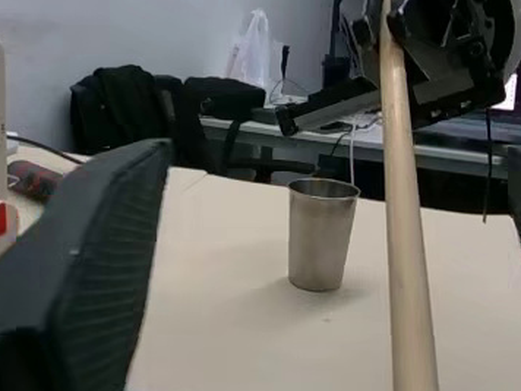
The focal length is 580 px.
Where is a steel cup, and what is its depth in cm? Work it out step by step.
Position in the image: (321, 230)
Endpoints: (324, 179), (324, 290)
Size in the image = 290 − 179 = 111 px
True size ≈ 9.8 cm
Depth = focal length × true size / size in the image = 580 × 9.8 / 111 = 51.2 cm
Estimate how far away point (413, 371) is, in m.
0.092
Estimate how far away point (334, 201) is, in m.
0.476
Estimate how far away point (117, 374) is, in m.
0.076
